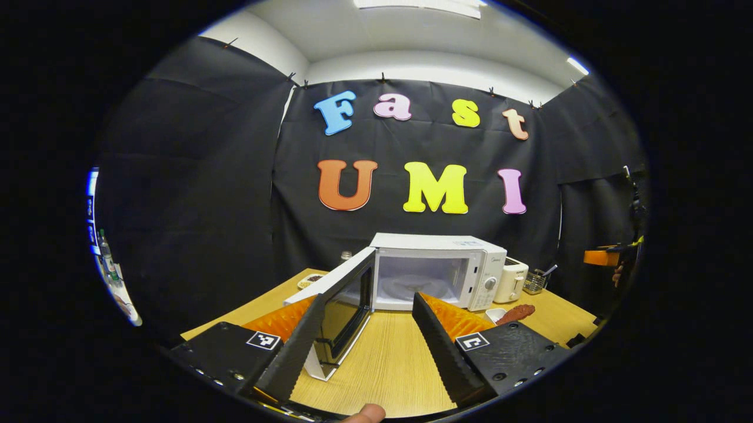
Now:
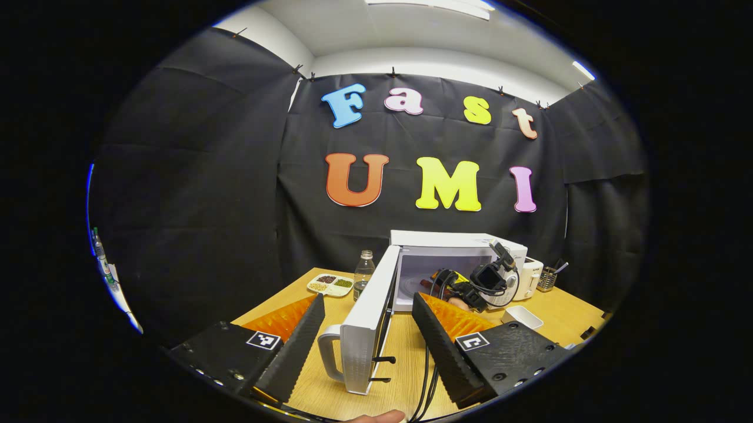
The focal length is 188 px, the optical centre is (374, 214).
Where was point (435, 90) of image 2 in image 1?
[424, 94]
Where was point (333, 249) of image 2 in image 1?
[325, 252]
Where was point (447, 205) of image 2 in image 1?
[434, 209]
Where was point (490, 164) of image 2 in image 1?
[479, 167]
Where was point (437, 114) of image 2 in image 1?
[425, 118]
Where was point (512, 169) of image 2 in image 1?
[500, 171]
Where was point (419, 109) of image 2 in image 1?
[407, 115]
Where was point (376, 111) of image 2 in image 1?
[366, 118]
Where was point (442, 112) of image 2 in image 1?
[430, 116]
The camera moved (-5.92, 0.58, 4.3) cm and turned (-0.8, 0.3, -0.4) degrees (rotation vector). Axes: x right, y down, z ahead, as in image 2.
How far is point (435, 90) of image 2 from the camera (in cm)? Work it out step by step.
Match in image 1: (424, 94)
Lens distortion: too large to triangulate
Depth ≈ 88.4 cm
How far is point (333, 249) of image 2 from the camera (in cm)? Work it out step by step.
Match in image 1: (325, 252)
Lens distortion: too large to triangulate
Depth ≈ 88.8 cm
